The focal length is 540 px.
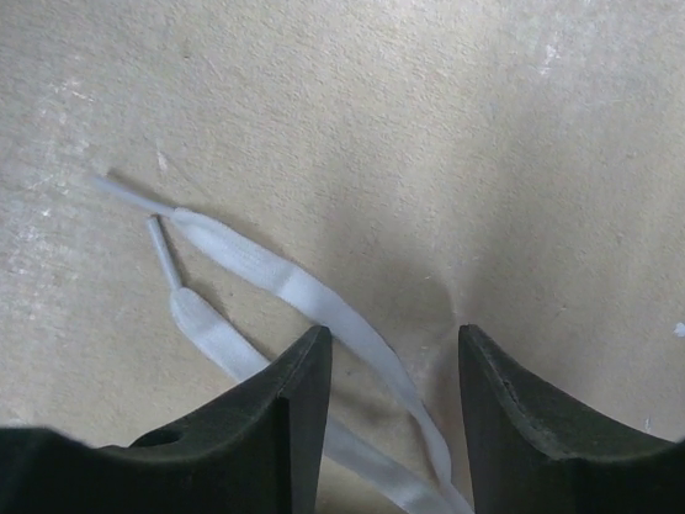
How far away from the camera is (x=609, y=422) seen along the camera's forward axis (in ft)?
0.25

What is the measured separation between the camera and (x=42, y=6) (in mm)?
127

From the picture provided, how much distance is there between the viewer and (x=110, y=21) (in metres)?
0.13

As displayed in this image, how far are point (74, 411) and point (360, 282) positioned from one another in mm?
87

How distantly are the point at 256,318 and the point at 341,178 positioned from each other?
4.5 centimetres

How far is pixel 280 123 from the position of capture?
0.14 metres

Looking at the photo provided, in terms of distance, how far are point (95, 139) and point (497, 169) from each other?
0.10 metres

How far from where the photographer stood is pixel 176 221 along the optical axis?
0.466 feet

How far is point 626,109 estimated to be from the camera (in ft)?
0.47

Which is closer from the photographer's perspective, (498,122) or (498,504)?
(498,504)

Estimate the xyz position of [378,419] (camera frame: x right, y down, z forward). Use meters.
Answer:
(0.011, 0.050, 0.164)

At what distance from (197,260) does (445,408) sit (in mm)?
86

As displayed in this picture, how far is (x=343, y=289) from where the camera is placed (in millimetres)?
151

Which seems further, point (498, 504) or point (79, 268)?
point (79, 268)

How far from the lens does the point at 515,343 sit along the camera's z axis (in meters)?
0.16

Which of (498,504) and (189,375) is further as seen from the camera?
(189,375)

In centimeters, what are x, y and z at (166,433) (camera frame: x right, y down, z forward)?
(-2.5, 2.5, 7.8)

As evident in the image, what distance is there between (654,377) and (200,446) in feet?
0.52

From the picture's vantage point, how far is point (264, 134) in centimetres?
13.8

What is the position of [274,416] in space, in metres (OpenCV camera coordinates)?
(-0.011, 0.026, 0.086)

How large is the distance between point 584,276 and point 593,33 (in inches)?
2.69
